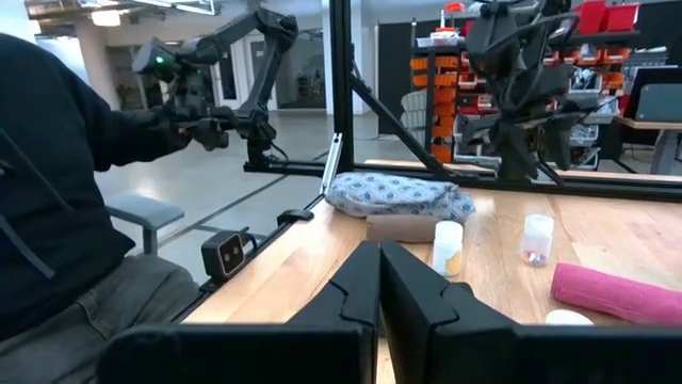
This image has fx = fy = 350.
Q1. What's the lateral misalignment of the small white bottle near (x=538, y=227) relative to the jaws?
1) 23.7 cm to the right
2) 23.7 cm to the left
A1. 1

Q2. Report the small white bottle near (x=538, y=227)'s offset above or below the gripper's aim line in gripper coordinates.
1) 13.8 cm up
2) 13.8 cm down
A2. 2

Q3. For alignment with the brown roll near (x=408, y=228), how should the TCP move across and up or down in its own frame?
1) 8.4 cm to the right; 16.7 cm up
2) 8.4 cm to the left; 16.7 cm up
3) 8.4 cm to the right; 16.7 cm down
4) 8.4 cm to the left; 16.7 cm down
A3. 3

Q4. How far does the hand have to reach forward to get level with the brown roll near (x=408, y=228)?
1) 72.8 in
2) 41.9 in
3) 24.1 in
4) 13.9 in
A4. 4

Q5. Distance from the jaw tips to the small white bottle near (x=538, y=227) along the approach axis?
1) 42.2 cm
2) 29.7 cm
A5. 2

